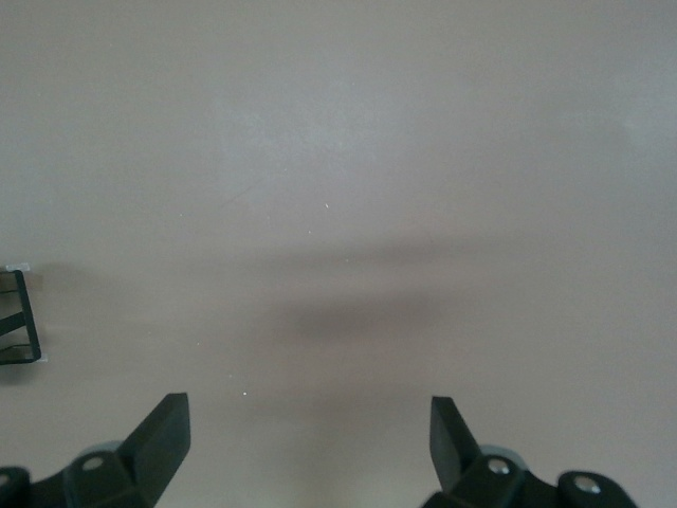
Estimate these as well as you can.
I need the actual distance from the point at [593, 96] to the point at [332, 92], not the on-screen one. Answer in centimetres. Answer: 35 cm
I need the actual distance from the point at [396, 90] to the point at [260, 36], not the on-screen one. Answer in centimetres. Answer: 19 cm
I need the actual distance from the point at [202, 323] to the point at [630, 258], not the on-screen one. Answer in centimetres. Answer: 61 cm
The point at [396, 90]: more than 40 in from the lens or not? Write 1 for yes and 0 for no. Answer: 0
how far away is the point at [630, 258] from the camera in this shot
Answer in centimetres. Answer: 58 cm
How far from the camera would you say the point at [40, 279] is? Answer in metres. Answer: 0.56 m
